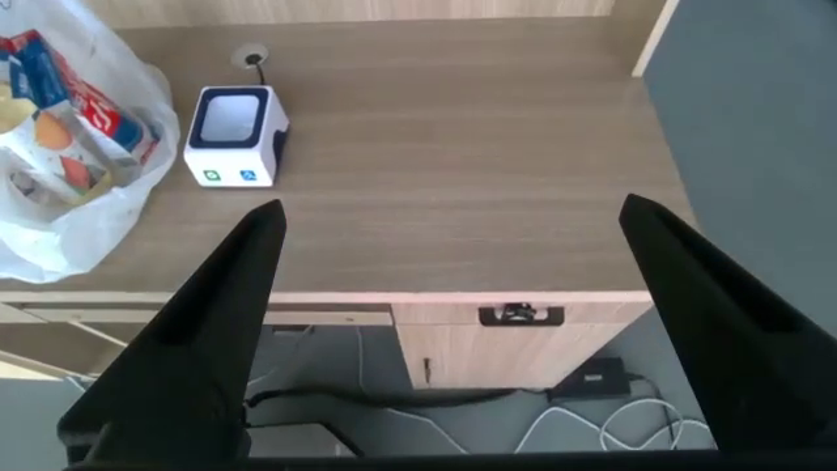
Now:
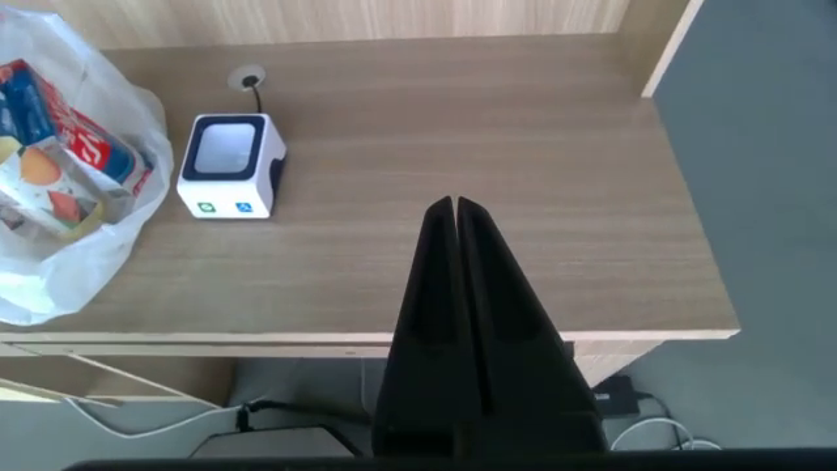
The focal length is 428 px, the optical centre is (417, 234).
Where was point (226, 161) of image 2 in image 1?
[231, 130]
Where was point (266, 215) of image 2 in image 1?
[269, 183]
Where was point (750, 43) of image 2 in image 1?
[744, 38]
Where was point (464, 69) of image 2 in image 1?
[462, 50]
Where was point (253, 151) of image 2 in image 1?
[257, 121]
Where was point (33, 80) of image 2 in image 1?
[46, 49]
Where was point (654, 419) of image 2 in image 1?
[645, 400]
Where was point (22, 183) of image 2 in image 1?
[36, 147]
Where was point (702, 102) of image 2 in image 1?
[697, 95]
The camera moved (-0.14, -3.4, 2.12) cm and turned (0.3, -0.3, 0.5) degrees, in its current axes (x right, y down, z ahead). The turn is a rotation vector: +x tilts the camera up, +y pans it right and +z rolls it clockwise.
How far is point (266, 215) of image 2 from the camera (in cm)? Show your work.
Match in image 1: (269, 183)
Lens distortion: small
With the camera's turn undone = (269, 183) rotated by (-0.3, 0.3, -0.5) degrees = (271, 187)
Disparity in y = 187 − 215 = -28 px
Pixels from centre = 187 − 234 = -47 px
Depth = (focal length × move down − pixels from centre × move ahead) ÷ disparity = (428 × (-3.4) − (-47) × 2.12) ÷ (-28) = (-1455.2 − (-99.64)) ÷ (-28) = -1355.56 ÷ (-28) = 48.4 cm
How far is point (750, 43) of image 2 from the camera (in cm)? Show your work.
Match in image 1: (744, 38)
Lens distortion: small
With the camera's turn undone = (744, 38) rotated by (-0.3, 0.3, -0.5) degrees = (745, 37)
Disparity in y = 37 − 43 = -6 px, too small to triangulate
Estimated depth ≈ 169.0 cm
